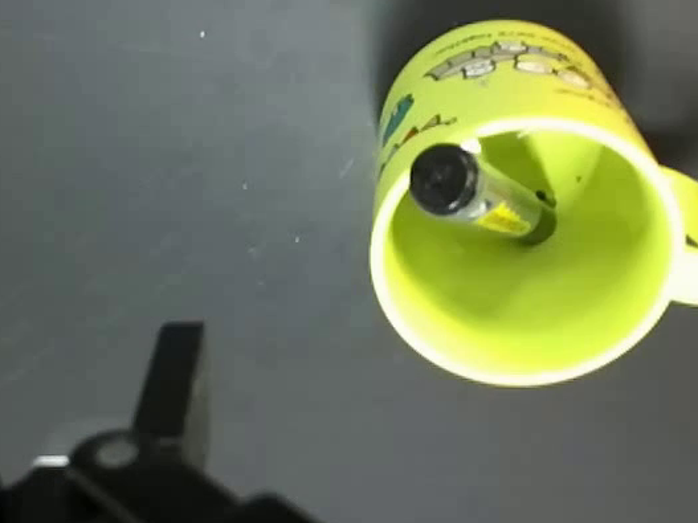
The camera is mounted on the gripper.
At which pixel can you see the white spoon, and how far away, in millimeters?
I can't tell, because I don't see any white spoon.
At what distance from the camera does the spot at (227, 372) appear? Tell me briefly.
Somewhere near 423 mm.
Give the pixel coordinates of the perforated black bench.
This photo doesn't show any perforated black bench.
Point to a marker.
(482, 195)
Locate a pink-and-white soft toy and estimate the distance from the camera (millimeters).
I can't tell, because I don't see any pink-and-white soft toy.
